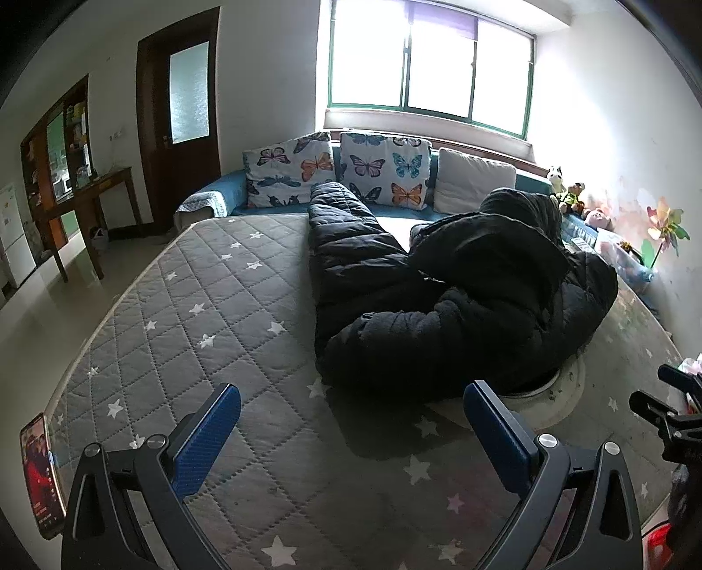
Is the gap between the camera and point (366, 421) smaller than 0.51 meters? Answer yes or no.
Yes
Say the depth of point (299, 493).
From the viewpoint of this photo, point (299, 493) is 19.9 centimeters away.
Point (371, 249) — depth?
In camera coordinates, point (371, 249) has a depth of 37.1 centimeters.
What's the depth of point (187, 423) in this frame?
Point (187, 423) is at a depth of 7.5 centimeters.
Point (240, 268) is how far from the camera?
The distance between the lens and point (240, 268) is 48.5 centimeters.
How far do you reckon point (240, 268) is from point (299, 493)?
Measured point to point, point (240, 268) and point (299, 493) are 41.1 centimeters apart.
